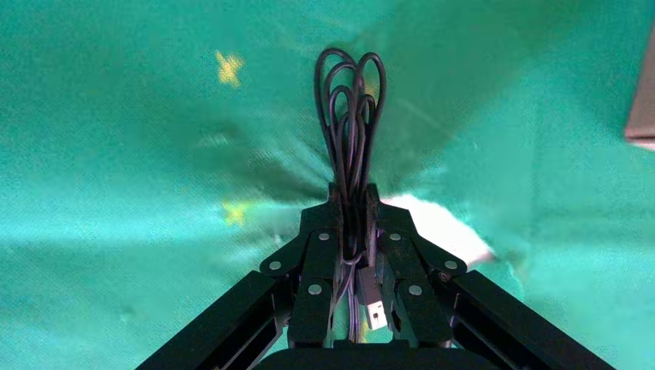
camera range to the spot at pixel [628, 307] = 7.9 inches
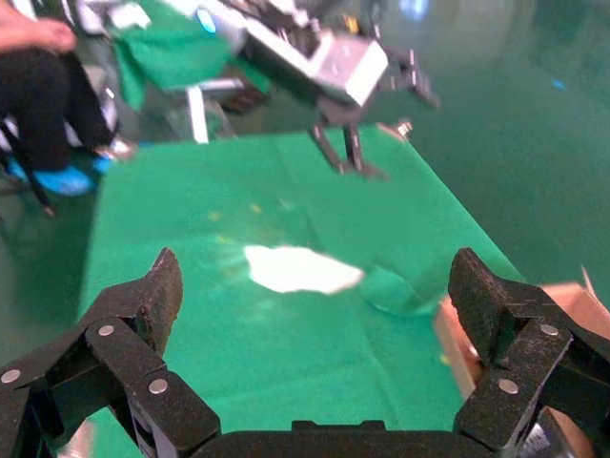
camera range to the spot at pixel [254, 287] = 21.8 inches
